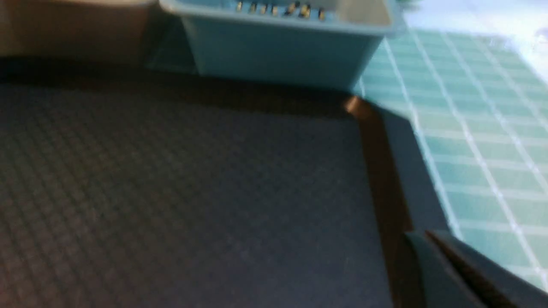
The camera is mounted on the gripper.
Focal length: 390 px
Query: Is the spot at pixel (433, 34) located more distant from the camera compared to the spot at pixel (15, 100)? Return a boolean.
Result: True
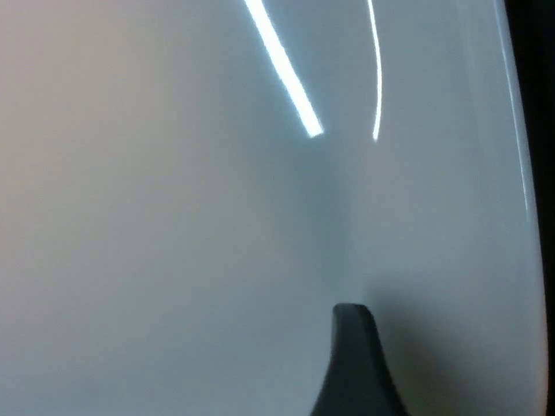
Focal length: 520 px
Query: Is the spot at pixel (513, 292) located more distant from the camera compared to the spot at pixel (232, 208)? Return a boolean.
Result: False
